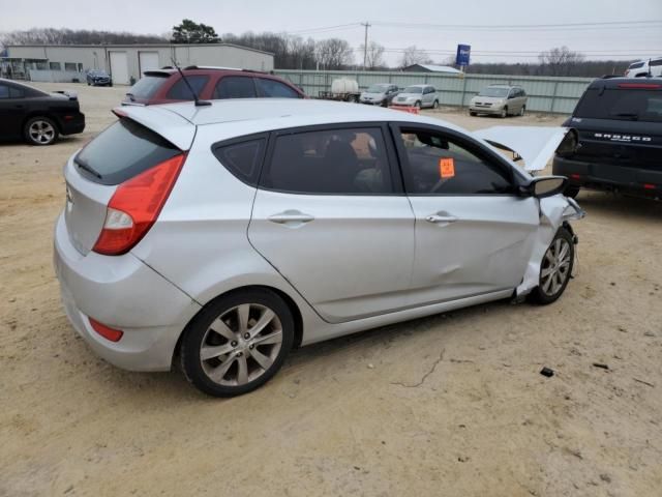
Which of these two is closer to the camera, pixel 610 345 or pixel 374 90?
pixel 610 345

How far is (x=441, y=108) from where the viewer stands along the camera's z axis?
3666 cm

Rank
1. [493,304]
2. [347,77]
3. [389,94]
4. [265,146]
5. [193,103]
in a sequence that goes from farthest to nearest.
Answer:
[347,77] > [389,94] > [493,304] > [193,103] > [265,146]

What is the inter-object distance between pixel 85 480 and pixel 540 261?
3.42 metres

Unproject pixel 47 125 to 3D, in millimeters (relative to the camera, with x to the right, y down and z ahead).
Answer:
(-6161, -2660, 11414)

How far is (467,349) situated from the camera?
144 inches

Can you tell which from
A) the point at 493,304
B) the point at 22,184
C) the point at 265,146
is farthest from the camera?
the point at 22,184

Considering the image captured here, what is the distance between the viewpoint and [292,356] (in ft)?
11.5

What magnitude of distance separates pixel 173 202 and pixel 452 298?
209cm

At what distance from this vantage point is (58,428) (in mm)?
2715

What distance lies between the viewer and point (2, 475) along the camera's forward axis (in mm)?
2402

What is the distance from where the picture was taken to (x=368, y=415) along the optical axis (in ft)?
9.52

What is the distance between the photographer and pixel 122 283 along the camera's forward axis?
251 centimetres

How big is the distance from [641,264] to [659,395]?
2775 mm

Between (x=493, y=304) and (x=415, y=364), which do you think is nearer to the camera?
(x=415, y=364)

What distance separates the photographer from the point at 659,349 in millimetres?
3775

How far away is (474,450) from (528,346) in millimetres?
1300

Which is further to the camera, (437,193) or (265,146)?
(437,193)

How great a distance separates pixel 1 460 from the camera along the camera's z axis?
97.9 inches

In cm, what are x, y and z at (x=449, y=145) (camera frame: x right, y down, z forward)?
(83, -72, 367)

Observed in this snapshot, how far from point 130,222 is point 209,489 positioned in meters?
1.28

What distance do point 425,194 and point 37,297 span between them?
120 inches

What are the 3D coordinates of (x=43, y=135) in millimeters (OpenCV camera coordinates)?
(-6229, -2458, 11414)
